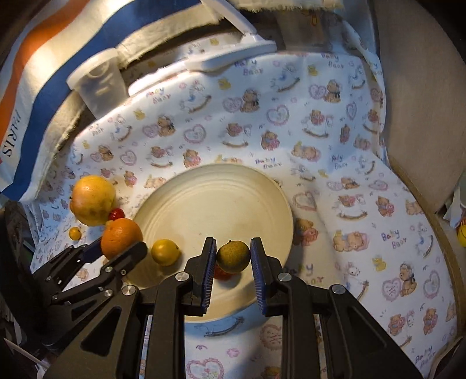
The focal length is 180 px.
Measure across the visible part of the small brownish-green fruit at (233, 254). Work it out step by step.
Physical size ≈ 2.3 cm
Endpoints: (233, 240), (233, 274)
Size in pixels = 274 - 240 = 34 px
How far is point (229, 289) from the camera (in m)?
0.155
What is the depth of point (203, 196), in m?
0.240
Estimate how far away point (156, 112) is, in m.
0.226
